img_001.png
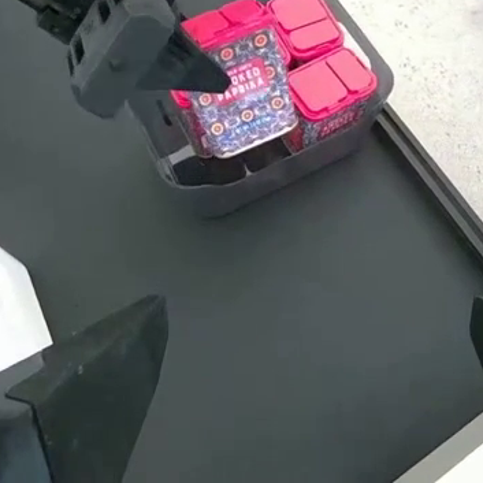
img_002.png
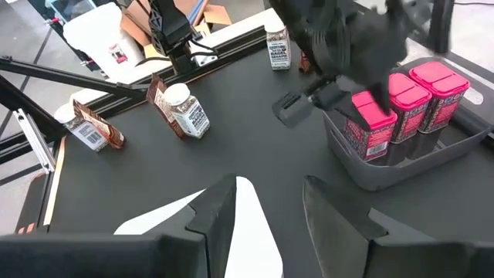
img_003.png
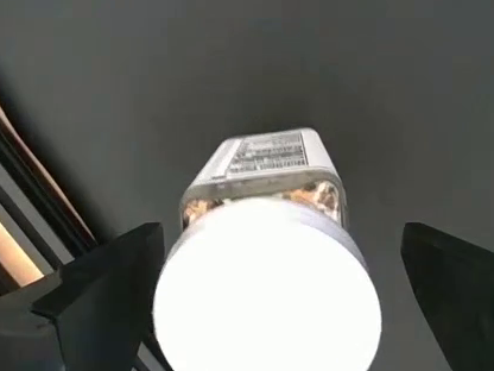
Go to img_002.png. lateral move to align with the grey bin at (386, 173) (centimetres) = 16.4 right
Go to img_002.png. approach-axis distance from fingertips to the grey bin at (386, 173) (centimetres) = 18.5
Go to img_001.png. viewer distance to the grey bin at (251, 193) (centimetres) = 37.7
